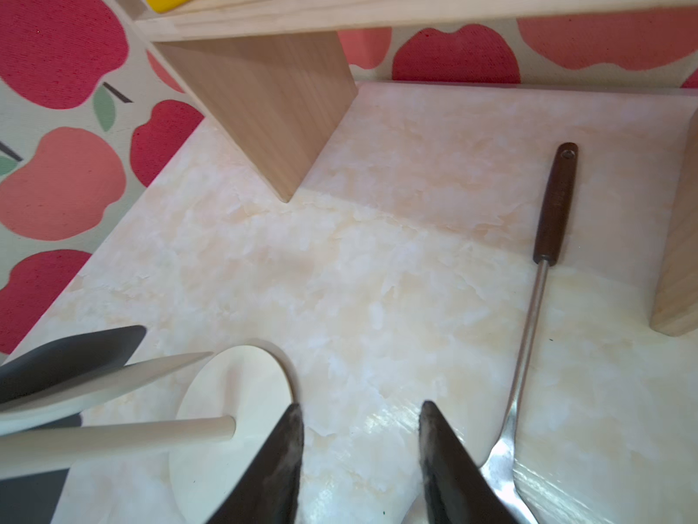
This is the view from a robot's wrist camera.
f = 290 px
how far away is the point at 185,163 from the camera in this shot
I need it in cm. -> 52.9cm.
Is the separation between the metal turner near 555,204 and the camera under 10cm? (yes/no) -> No.
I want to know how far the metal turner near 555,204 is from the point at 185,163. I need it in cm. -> 56.2cm.
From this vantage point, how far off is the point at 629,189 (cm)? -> 24.5cm.
